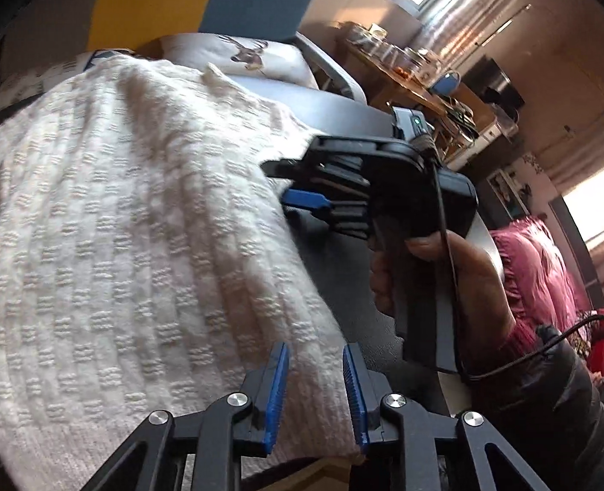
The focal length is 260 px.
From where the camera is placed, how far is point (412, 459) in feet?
0.148

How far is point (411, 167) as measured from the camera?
144 millimetres

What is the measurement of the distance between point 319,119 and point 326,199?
28.4 cm

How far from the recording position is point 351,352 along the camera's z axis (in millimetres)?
101

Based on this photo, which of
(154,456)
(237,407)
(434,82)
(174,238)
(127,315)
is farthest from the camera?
(434,82)

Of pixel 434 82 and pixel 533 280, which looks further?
pixel 434 82

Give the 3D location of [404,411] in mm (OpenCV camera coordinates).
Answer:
(31, 50, 64)

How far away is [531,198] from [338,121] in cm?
249.9

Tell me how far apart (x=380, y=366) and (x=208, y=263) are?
0.175 meters

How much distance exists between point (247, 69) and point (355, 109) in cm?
34.7

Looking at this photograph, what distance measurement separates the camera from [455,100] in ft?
4.417

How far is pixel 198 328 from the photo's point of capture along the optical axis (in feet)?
0.526

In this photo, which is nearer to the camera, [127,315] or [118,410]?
[118,410]

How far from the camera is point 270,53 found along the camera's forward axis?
661 mm

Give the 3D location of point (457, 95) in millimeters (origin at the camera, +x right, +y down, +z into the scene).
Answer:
(1180, -1229, 1552)

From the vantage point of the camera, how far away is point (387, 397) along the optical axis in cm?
7.1

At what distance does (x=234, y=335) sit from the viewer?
164 millimetres
